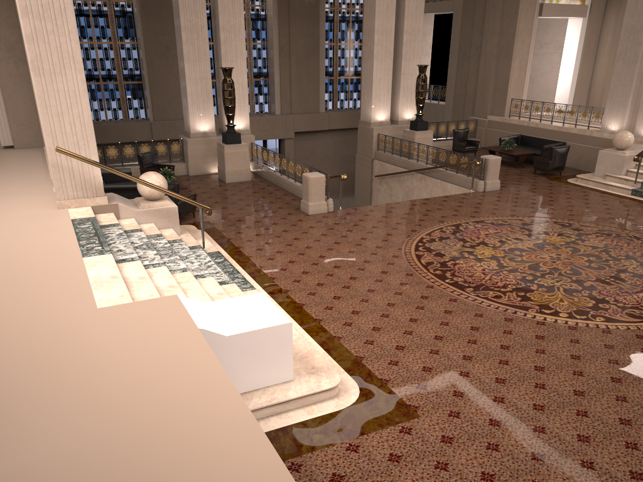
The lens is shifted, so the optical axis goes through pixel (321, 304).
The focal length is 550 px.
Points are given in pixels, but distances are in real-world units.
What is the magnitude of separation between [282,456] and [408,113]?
612 inches

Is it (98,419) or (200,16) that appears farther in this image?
(200,16)

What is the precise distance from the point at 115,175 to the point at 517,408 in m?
10.8

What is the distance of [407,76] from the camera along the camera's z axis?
17547mm

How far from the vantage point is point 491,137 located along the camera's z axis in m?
19.2

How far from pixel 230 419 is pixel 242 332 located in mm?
1565

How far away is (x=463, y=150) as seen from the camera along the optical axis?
58.6ft

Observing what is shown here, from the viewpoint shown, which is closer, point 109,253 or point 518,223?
point 109,253

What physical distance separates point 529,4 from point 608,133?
18.0 ft

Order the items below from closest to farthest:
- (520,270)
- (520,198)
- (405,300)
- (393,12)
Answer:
(405,300) < (520,270) < (520,198) < (393,12)

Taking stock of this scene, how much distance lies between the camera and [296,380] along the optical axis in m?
5.69

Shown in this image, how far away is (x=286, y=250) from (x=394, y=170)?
823cm

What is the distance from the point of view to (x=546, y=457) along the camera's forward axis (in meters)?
4.85

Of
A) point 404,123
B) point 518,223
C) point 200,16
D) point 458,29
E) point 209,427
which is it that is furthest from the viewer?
point 458,29

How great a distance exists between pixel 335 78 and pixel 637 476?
22.7m

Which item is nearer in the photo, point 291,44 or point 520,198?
point 520,198

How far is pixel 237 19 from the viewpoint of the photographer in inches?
577

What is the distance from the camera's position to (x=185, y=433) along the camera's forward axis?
11.8 feet

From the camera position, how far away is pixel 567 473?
466 cm

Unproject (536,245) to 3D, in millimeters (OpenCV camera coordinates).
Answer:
(3907, -1068, 10050)

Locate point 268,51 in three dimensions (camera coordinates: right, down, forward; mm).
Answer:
(-2155, -10295, 22472)

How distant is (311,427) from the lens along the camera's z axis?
5.22 m

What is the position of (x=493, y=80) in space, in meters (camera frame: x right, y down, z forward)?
(5.91, -7.70, 19.03)
